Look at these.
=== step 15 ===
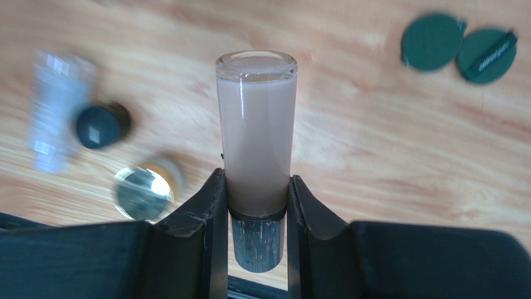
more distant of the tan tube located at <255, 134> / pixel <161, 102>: pixel <161, 102>
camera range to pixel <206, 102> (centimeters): 27.9
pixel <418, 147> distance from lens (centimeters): 28.1
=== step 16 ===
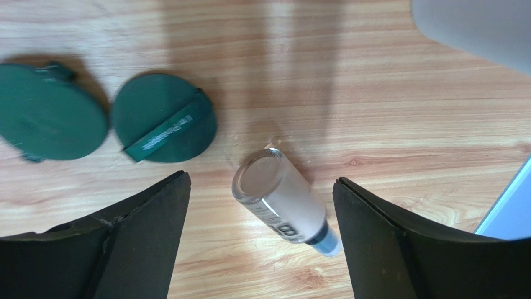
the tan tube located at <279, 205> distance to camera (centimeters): 14.6
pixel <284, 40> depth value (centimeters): 12.8
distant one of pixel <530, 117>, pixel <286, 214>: pixel <530, 117>
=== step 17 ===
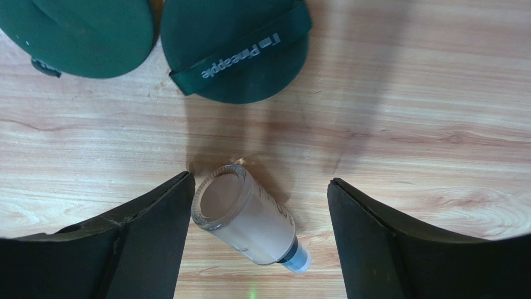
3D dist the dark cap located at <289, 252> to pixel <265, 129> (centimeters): 7.4
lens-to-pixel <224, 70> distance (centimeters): 9.6
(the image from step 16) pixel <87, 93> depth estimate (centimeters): 12.4
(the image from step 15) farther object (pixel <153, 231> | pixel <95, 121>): pixel <95, 121>
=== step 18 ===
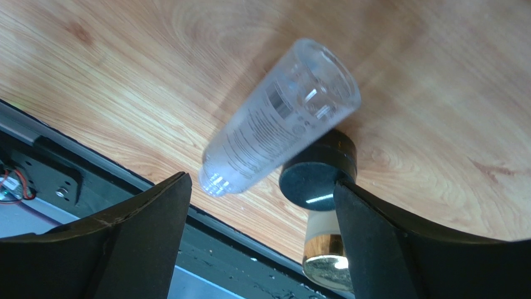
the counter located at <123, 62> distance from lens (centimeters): 16.9
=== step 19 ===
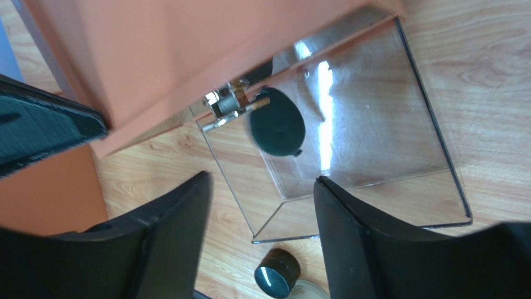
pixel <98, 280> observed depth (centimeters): 5.6
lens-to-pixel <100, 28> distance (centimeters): 12.2
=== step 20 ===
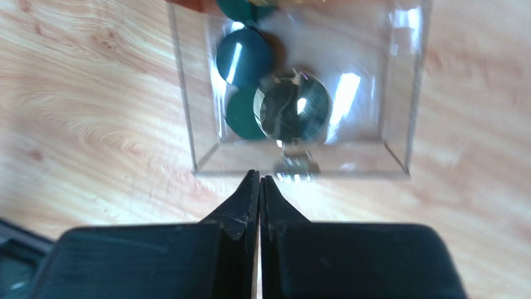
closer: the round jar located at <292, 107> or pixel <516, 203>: round jar located at <292, 107>
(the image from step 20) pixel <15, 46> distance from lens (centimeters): 26.8
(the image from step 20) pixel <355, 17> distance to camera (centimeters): 21.8
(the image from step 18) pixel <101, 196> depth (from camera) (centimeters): 29.1
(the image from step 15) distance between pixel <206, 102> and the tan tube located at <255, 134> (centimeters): 19.2
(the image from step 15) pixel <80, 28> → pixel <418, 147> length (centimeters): 36.7
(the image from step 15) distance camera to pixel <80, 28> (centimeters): 26.8
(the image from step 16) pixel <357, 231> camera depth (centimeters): 11.0
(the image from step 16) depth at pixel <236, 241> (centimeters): 21.0
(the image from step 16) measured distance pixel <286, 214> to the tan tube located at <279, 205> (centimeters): 0.8
